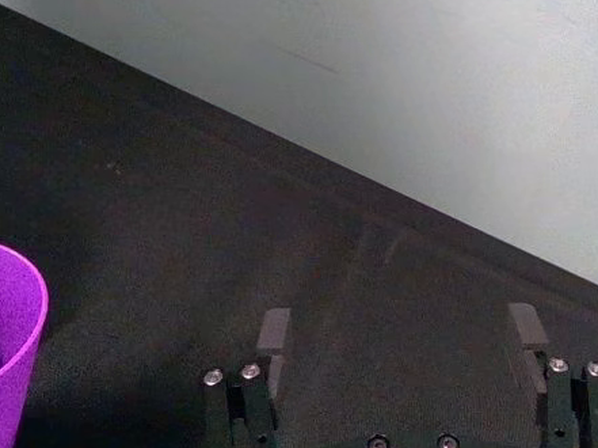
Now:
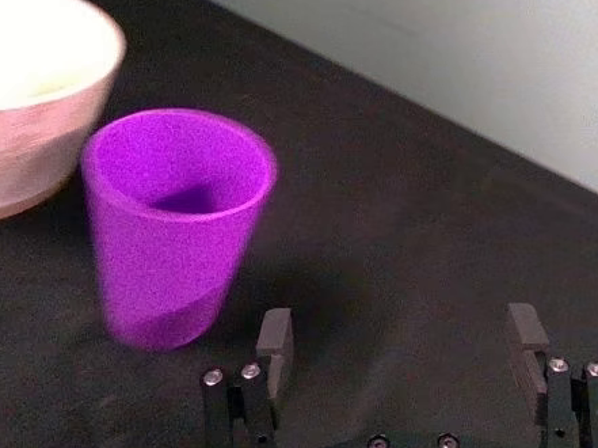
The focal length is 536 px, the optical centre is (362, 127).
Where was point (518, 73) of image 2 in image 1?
[444, 111]
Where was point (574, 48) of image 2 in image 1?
[498, 83]
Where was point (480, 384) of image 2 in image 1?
out of view
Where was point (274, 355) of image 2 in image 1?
on the gripper
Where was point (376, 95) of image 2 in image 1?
[267, 153]
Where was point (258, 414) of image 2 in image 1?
on the gripper
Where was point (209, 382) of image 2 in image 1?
on the gripper
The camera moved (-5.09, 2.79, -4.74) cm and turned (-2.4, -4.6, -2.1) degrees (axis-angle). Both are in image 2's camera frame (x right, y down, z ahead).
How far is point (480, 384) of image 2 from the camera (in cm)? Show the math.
Same point in image 1: out of view, so can't triangulate
Estimated depth ≈ 26.2 cm
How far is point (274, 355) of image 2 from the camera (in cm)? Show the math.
Same point in image 1: it moves with the camera, so can't triangulate
Estimated depth ≈ 14.0 cm
